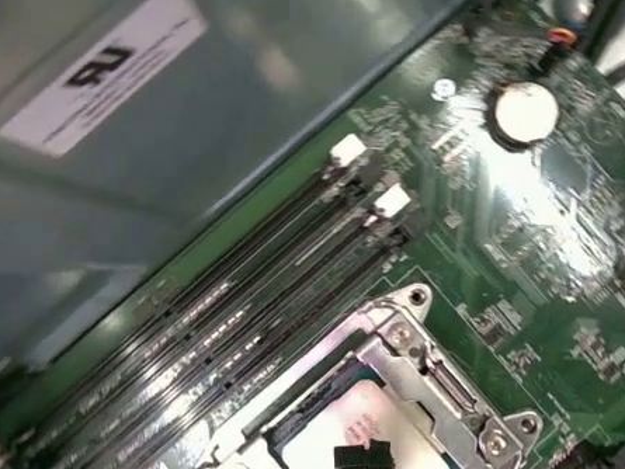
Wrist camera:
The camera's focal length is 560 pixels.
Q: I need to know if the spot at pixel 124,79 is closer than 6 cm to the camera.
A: no
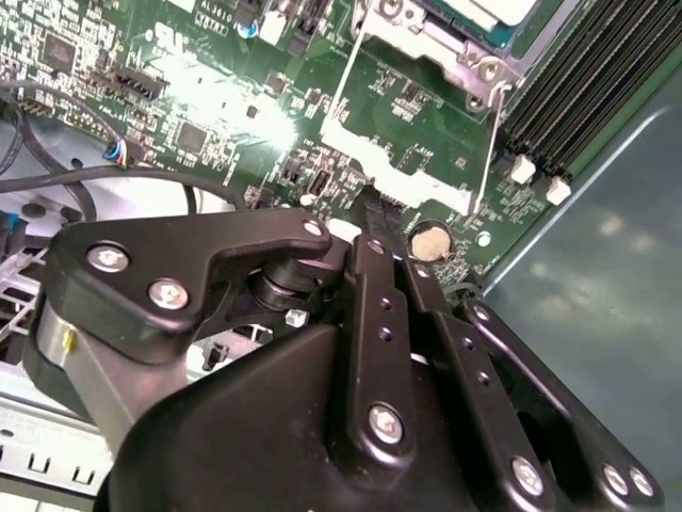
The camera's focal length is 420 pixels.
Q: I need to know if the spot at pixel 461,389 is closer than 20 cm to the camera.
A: yes
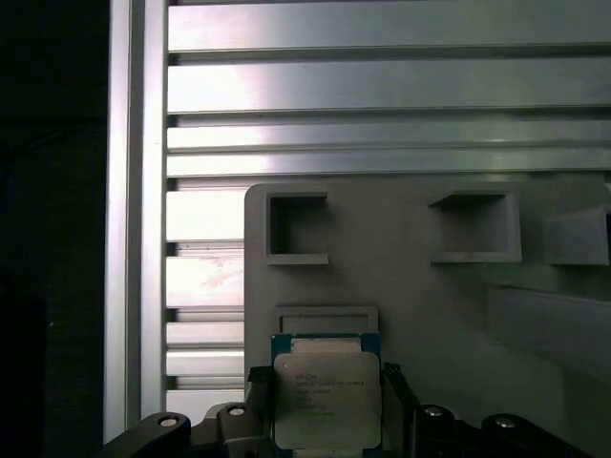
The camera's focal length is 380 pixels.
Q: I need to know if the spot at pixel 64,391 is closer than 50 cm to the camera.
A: no
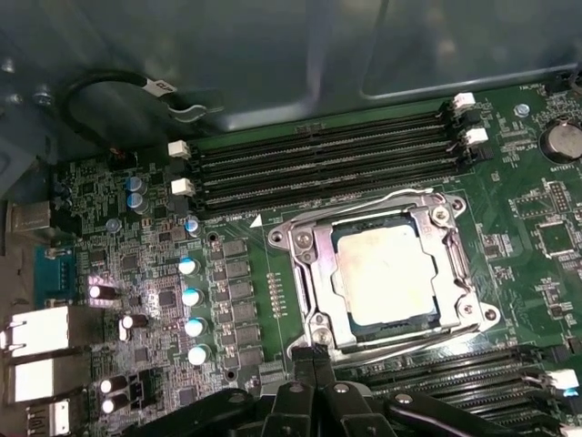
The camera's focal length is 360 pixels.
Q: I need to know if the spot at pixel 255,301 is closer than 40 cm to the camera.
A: yes
